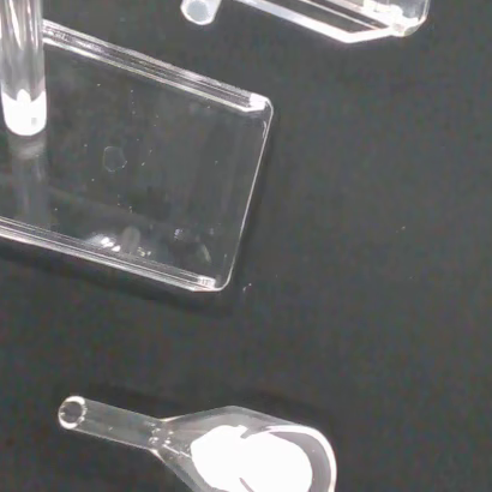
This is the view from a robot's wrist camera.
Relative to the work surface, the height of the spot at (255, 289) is 0 millimeters.
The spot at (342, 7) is 185 millimeters above the work surface.
